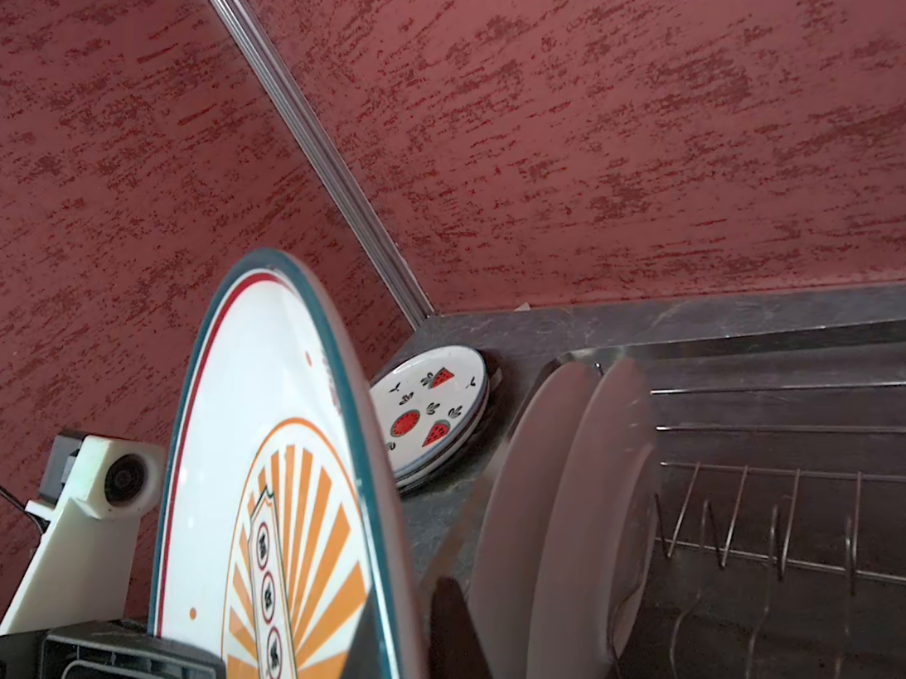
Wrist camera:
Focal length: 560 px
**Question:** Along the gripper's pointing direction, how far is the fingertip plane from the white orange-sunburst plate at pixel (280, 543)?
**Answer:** 4.5 centimetres

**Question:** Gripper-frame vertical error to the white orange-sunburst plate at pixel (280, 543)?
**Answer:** 3.6 centimetres down

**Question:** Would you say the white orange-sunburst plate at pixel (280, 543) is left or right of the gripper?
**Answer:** left

